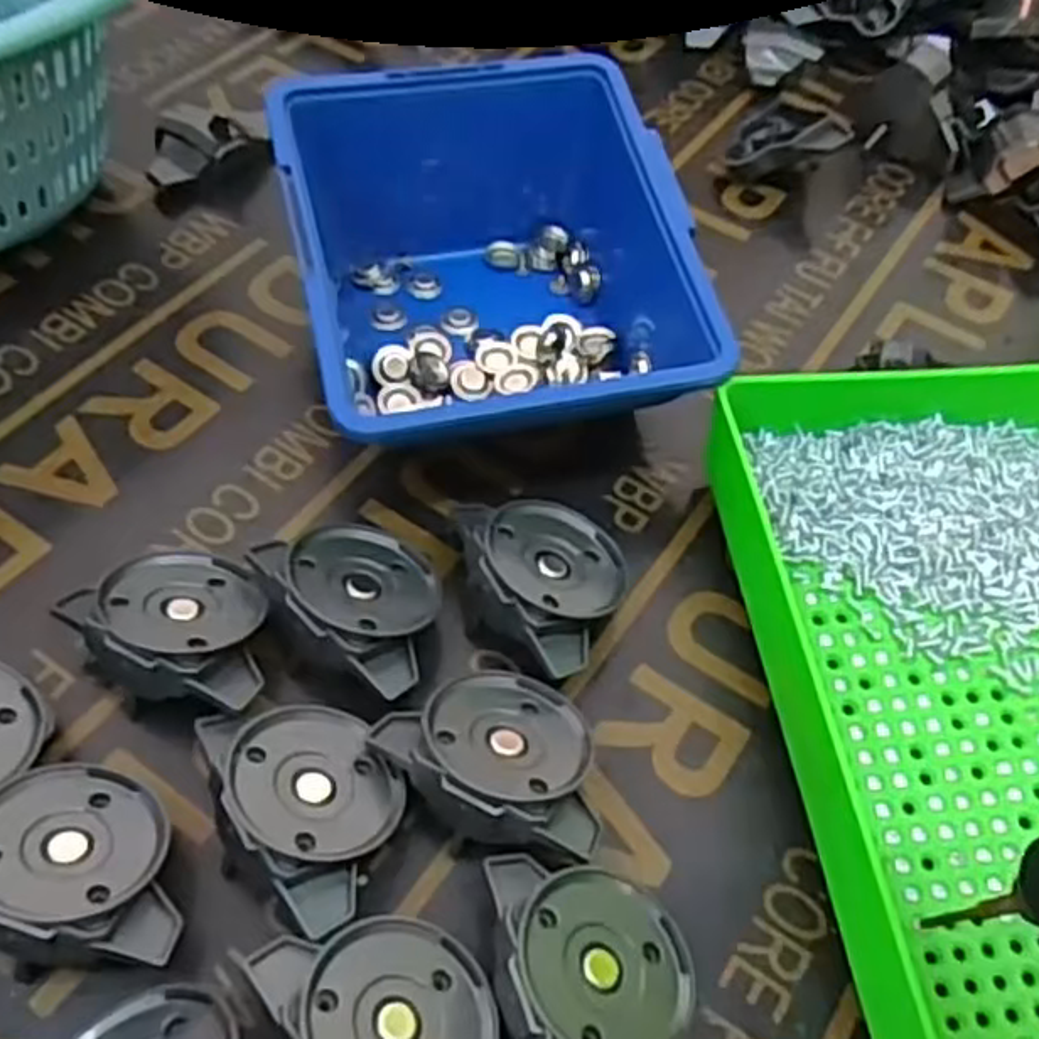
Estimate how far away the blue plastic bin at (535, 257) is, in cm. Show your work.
Edge pixels: (300, 274), (690, 208)
Physical span ≈ 13.0 cm
Span in the image = √((690 − 300)² + (274 − 208)²) = 396 px
Focal length ≈ 1050 px
Depth = focal length × physical span / span in the image = 1050 × 13.0 / 396 = 34.5 cm
